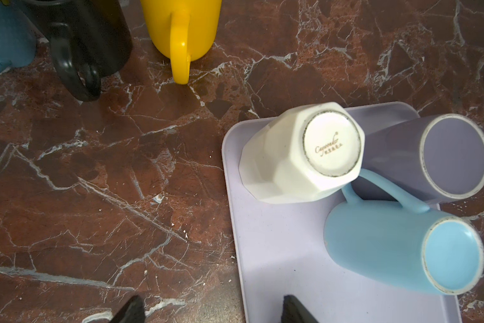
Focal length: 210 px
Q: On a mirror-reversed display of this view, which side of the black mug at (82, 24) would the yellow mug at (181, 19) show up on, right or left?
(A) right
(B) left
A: B
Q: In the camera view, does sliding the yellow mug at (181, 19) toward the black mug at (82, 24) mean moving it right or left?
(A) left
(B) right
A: A
